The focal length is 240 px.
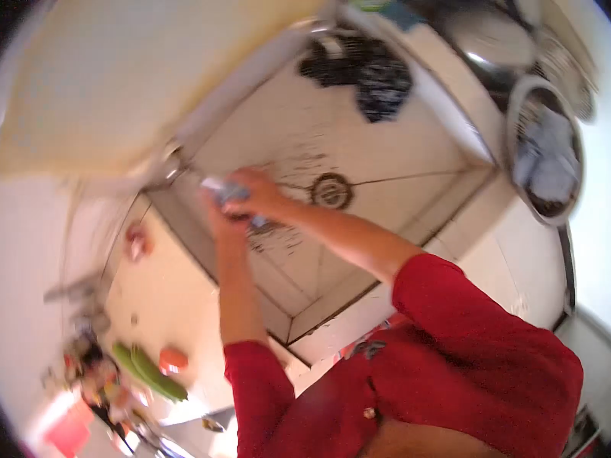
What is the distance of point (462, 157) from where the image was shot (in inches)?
19.30

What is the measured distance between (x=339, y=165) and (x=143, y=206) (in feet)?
1.700

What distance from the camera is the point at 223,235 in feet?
1.376

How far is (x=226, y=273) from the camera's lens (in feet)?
1.282

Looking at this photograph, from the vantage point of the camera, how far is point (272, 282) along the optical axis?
2.126 feet

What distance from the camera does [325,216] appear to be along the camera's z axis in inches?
14.34

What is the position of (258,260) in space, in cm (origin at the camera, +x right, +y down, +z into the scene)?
(-13.1, 8.7, 63.6)

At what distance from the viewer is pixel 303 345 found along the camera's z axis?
54.6cm

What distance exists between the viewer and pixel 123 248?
517 millimetres

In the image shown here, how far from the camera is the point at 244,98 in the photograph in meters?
0.530

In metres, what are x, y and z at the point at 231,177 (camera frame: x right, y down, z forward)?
(-0.145, -0.101, 0.436)

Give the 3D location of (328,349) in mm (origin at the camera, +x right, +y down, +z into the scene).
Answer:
(56, 309, 544)

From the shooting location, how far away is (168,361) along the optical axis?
0.588m
